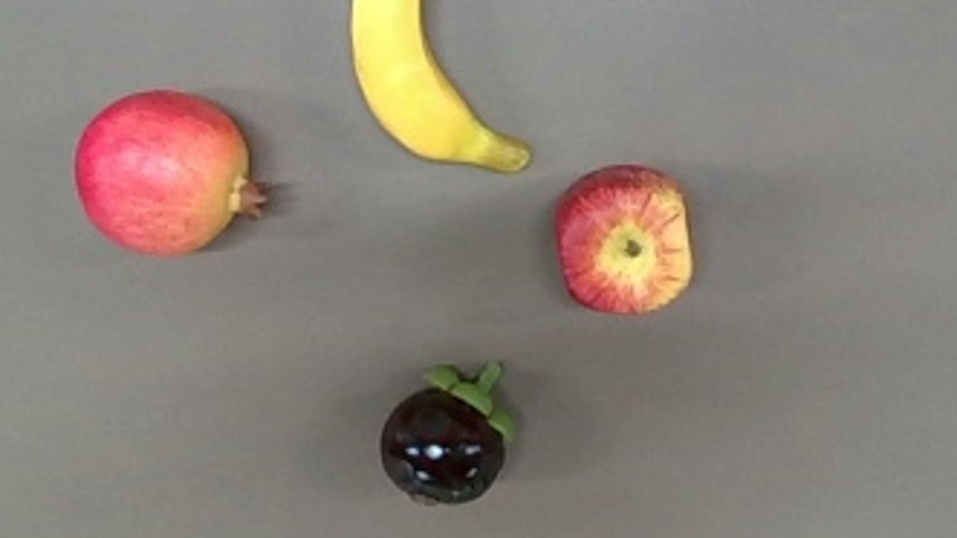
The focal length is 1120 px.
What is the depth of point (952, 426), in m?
0.587
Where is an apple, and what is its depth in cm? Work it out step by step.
Location: (623, 232)
Edge pixels: (614, 165), (632, 314)
Size in pixels = √((632 - 614)² + (314 - 165)²) = 150 px
Physical size ≈ 6.9 cm
Depth = focal length · physical size / size in pixels = 1120 · 6.9 / 150 = 51.5 cm
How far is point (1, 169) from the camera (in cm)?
56.6
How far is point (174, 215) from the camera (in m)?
0.500
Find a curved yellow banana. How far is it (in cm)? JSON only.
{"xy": [412, 96], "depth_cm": 53.0}
